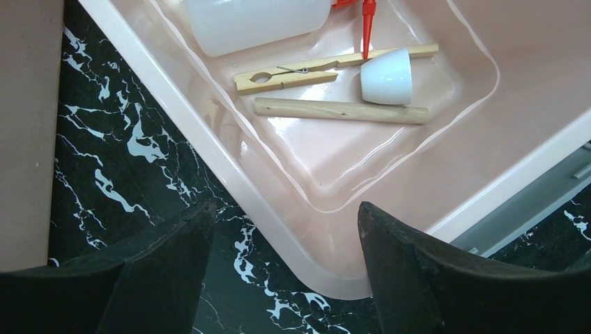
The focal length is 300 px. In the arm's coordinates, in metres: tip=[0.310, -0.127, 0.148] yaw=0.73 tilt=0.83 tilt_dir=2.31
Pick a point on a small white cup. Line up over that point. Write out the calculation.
Small white cup: at (387, 76)
Spot straight below the gripper: (285, 205)
Error right in the picture ≈ 0.079 m
Error up in the picture ≈ 0.089 m
Picture right, in the arm's axes = (cos(yaw), sin(yaw)) = (cos(0.73), sin(0.73)) = (0.745, 0.667)
Picture up, in the arm's axes = (-sin(yaw), cos(yaw)) = (-0.667, 0.745)
Move = error right × picture right + error up × picture up = 0.079 × (0.745, 0.667) + 0.089 × (-0.667, 0.745) = (-0.001, 0.119) m
Target = tip + move = (0.310, -0.127) + (-0.001, 0.119) = (0.309, -0.008) m
Distance to move = √((-0.001)² + 0.119²) = 0.119 m
Lined up to begin with (within 0.02 m)? 0.119 ≥ 0.02, so no
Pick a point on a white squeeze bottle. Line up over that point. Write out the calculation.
White squeeze bottle: at (235, 24)
Spot straight below the gripper: (285, 205)
Error right in the picture ≈ -0.044 m
Error up in the picture ≈ 0.131 m
Picture right, in the arm's axes = (cos(yaw), sin(yaw)) = (cos(0.73), sin(0.73)) = (0.745, 0.667)
Picture up, in the arm's axes = (-sin(yaw), cos(yaw)) = (-0.667, 0.745)
Move = error right × picture right + error up × picture up = -0.044 × (0.745, 0.667) + 0.131 × (-0.667, 0.745) = (-0.120, 0.068) m
Target = tip + move = (0.310, -0.127) + (-0.120, 0.068) = (0.190, -0.059) m
Distance to move = √((-0.120)² + 0.068²) = 0.138 m
Lined up to begin with (within 0.02 m)? 0.138 ≥ 0.02, so no
